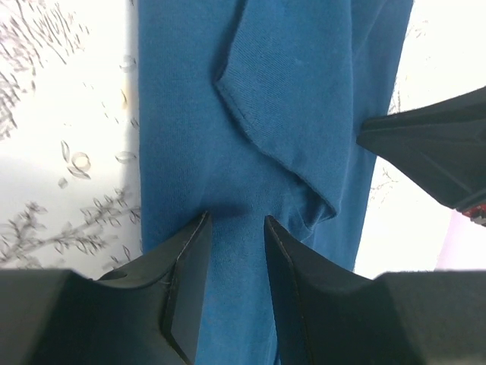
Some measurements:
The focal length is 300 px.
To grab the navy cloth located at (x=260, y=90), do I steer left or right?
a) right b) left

a) right

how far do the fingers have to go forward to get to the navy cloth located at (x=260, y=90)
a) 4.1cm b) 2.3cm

a) 4.1cm

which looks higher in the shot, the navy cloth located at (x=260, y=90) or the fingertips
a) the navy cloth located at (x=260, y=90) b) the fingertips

a) the navy cloth located at (x=260, y=90)

